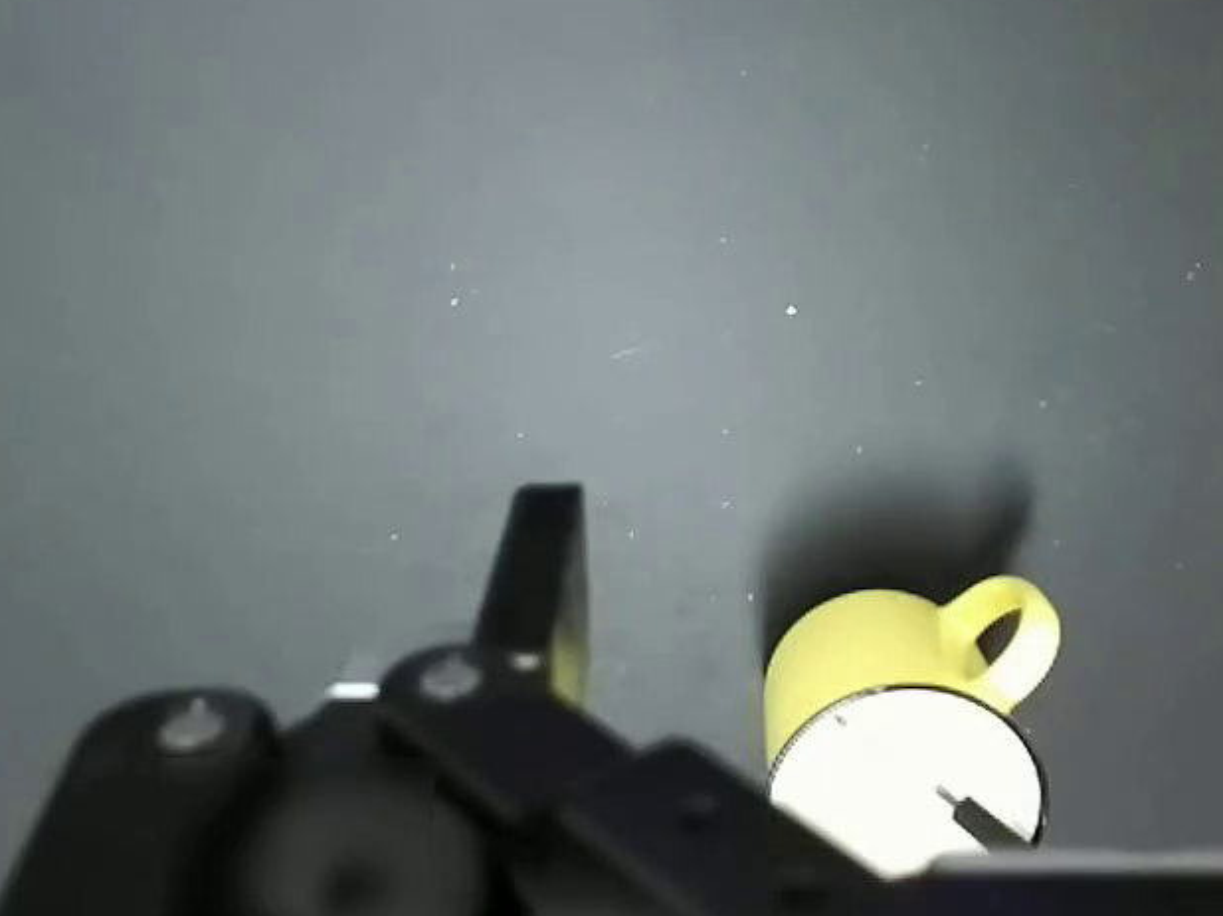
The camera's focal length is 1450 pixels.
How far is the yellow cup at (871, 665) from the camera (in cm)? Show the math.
True span ≈ 10.9 cm
Endpoints: (766, 687), (1060, 626)
Span in the image = sqrt((1060 - 766)^2 + (687 - 626)^2) = 300 px
Distance = focal length * true span / span in the image = 1450 * 10.9 / 300 = 52.7 cm
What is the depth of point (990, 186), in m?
0.51
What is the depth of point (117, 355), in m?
0.52
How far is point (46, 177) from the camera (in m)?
0.50
